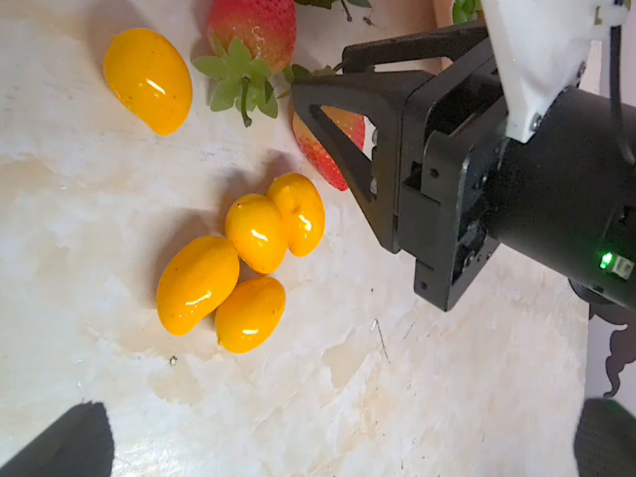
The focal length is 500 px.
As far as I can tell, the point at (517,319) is 0.513 m from the camera.
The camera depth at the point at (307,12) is 0.254 m.
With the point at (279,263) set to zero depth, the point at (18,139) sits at -0.074 m.
